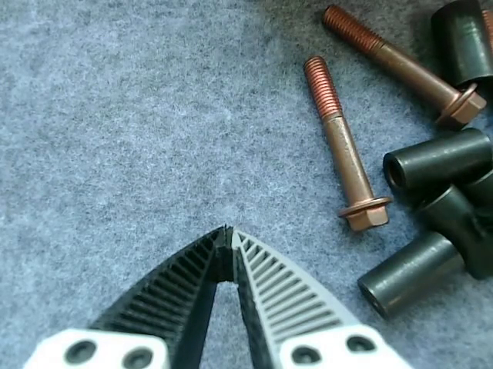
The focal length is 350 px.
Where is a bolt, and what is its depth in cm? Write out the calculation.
Pixel: (346, 161)
Edge pixels: (309, 86), (373, 226)
Span in the image = sqrt((373 - 309)**2 + (226 - 86)**2) = 154 px
Actual span ~ 6.0 cm
Distance = focal length * actual span / span in the image = 350 * 6.0 / 154 = 13.6 cm
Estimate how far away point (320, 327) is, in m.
0.080
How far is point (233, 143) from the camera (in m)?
0.138
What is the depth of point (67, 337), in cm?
7.1
